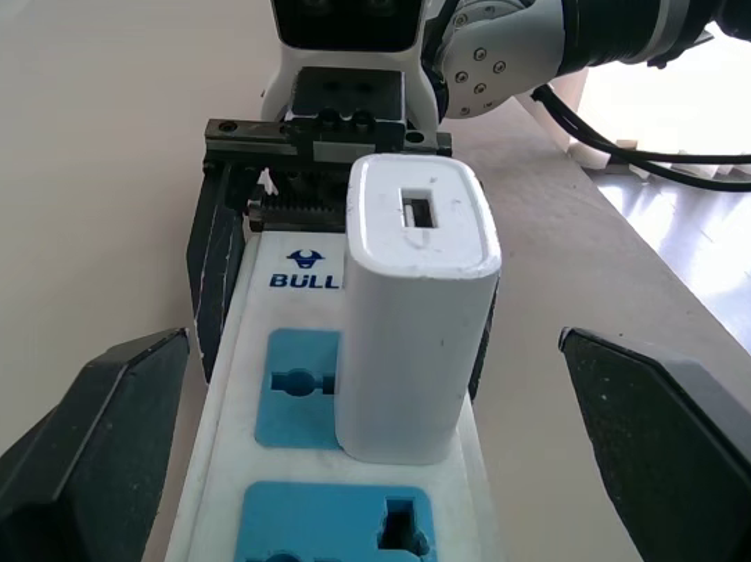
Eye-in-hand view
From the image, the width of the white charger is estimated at 23 millimeters.
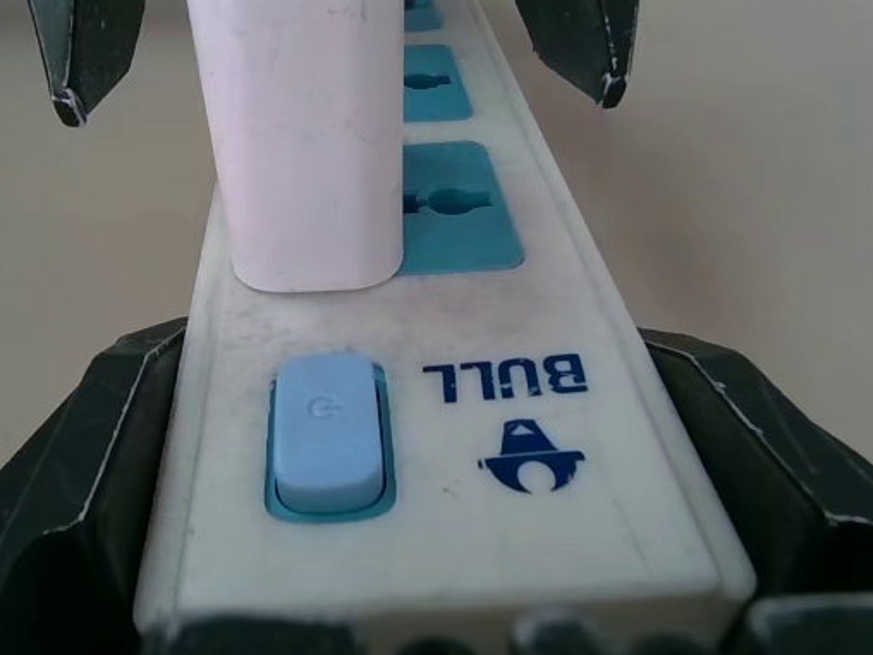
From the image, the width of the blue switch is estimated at 11 millimeters.
